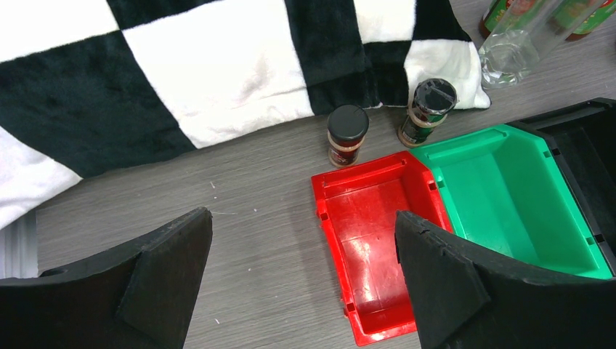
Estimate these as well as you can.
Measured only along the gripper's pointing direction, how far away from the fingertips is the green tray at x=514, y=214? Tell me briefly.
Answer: 12.3 cm from the fingertips.
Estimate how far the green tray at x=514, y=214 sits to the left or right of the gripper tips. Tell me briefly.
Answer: 25.1 cm to the right, more or less.
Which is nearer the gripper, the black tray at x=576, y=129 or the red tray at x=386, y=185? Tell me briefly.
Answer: Closer one's the red tray.
